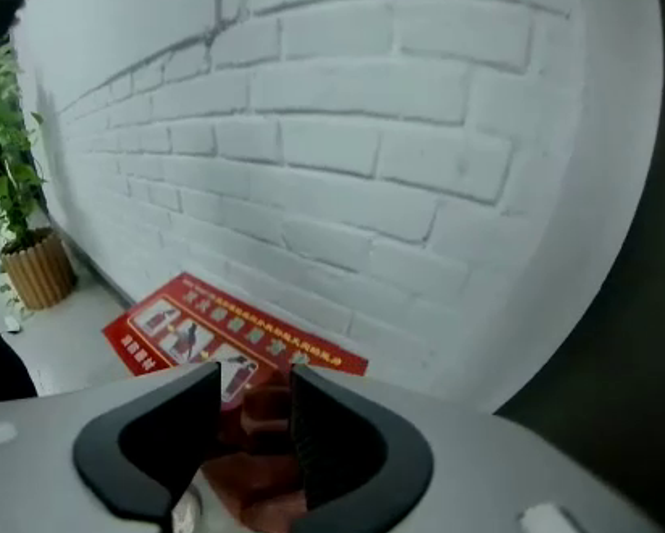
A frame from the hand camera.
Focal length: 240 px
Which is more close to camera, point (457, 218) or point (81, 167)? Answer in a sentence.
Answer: Point (457, 218) is closer.
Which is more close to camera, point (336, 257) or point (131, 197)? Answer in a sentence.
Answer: Point (336, 257) is closer.
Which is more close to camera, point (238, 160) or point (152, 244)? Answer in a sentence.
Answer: Point (238, 160) is closer.
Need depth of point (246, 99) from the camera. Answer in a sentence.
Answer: I'd estimate 0.245 m.
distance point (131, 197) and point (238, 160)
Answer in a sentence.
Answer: The distance is about 0.405 m.
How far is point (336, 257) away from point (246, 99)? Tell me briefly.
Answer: approx 0.230 m
